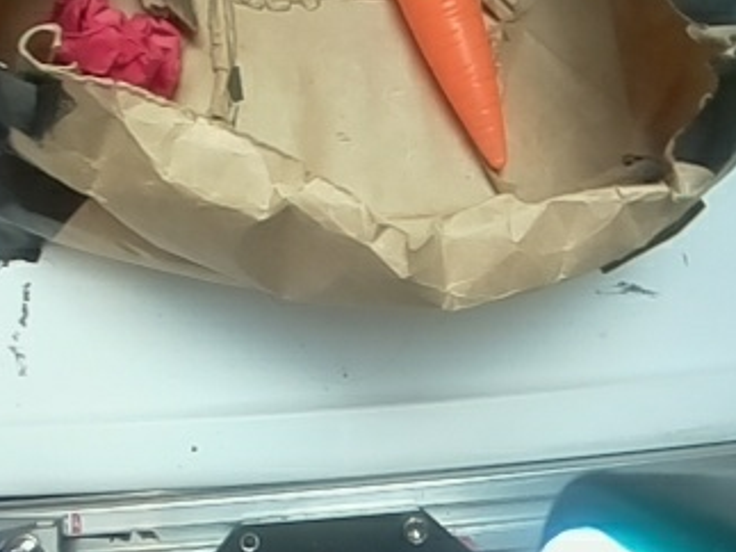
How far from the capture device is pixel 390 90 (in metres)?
0.302

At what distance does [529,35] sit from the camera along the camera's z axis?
30.9cm

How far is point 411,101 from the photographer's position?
30.2 centimetres

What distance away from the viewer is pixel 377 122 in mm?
299

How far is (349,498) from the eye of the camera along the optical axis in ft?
0.971

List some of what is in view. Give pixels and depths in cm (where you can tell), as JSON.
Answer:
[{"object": "metal rail", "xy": [203, 509]}, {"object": "orange carrot", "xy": [450, 10]}, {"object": "crumpled brown paper basin", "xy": [295, 210]}, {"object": "red crumpled ball", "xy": [115, 33], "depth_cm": 26.1}]
